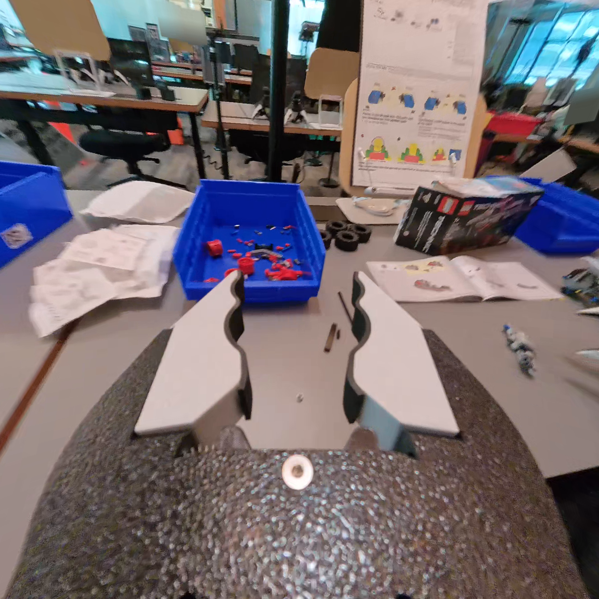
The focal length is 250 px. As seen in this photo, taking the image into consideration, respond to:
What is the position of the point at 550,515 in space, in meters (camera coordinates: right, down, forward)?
(0.047, 0.041, 0.047)

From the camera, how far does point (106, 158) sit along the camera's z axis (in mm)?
2855

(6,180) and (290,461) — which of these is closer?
(290,461)

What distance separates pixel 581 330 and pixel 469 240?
0.870 feet

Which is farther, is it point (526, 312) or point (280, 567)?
point (526, 312)

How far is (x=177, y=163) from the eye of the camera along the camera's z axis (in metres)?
3.00

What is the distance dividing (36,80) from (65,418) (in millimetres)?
2305

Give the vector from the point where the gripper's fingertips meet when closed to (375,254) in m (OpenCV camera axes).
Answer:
(0.173, -0.089, 0.422)

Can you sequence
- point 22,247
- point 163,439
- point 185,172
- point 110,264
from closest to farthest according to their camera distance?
point 163,439 → point 110,264 → point 22,247 → point 185,172

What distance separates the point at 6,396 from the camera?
283 mm

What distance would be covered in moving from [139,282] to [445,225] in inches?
23.41

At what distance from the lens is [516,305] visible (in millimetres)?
485

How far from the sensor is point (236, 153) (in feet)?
11.24

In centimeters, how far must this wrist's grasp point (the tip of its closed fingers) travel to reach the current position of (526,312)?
53.2

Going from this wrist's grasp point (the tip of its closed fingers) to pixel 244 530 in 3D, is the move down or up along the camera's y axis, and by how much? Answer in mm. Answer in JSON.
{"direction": "down", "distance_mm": 54}

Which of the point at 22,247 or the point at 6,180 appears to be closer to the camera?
the point at 22,247

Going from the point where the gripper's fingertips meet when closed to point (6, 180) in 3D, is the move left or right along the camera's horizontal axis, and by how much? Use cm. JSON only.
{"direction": "left", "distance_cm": 59.9}

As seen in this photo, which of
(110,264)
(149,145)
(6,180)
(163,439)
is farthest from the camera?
(149,145)

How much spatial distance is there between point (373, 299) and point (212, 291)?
0.234 ft

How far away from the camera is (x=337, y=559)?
0.04 meters

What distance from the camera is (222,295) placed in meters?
0.11

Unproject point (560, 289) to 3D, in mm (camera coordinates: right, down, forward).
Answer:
(559, -22, 538)

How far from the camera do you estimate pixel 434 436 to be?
60 millimetres

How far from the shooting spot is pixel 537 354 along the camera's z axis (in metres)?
0.40

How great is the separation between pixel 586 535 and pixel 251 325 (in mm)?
445

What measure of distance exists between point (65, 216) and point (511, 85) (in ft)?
21.92

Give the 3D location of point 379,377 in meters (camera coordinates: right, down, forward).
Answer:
(0.024, 0.023, 0.074)
